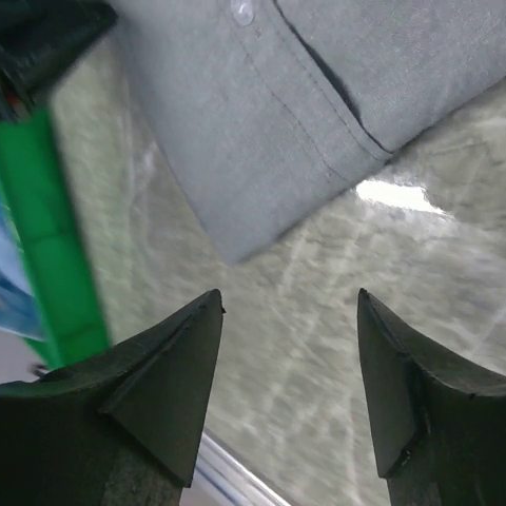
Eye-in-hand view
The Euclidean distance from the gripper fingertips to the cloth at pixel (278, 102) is 8.8 centimetres.
